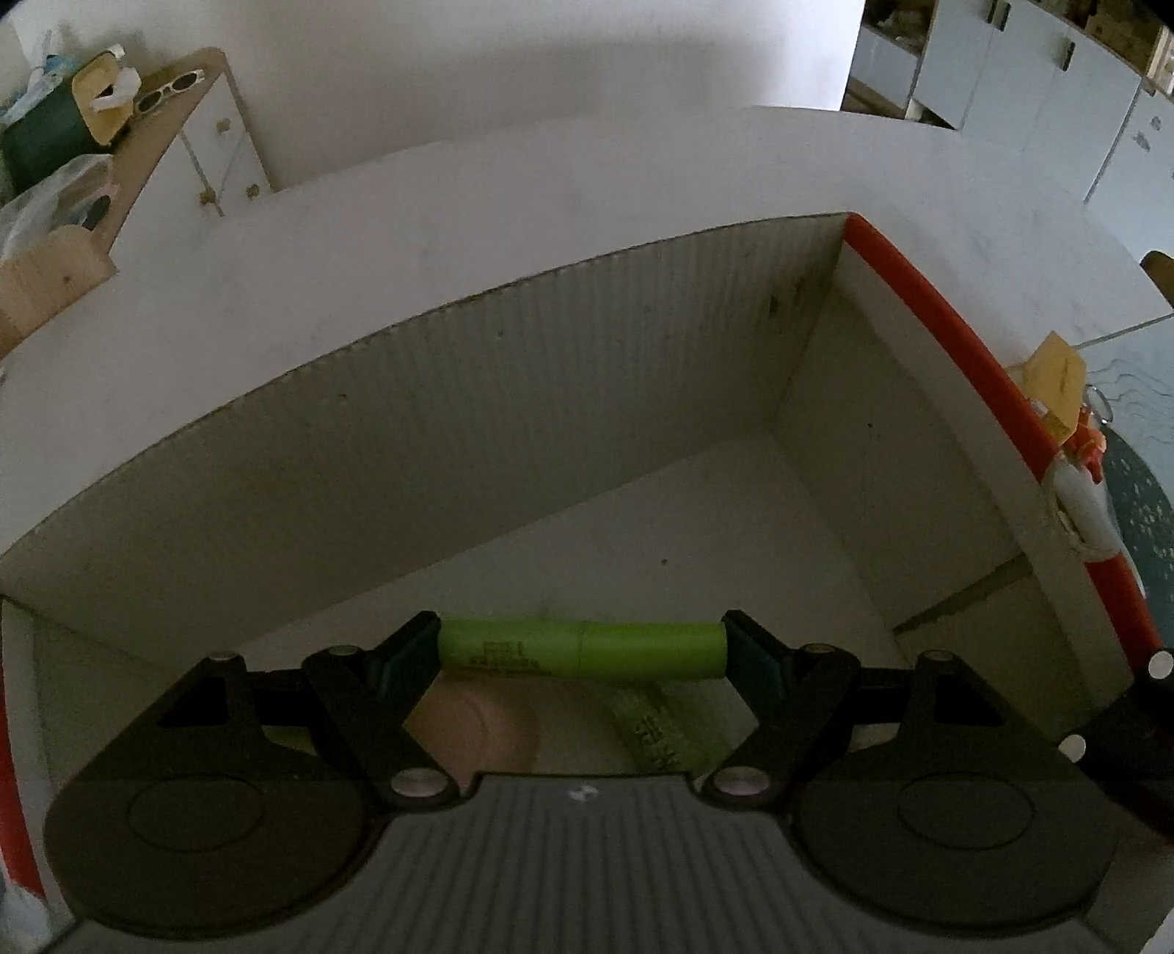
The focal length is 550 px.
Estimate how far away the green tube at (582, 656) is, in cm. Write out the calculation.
Real size ~ 1.5 cm
Edges: (582, 678), (583, 622)
Size in pixels = sqrt((583 - 582)**2 + (678 - 622)**2) = 56 px
Distance = focal length * real size / size in pixels = 550 * 1.5 / 56 = 14.7 cm
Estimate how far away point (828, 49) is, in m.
0.843
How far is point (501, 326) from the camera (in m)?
0.118
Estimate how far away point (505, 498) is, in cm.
17.5
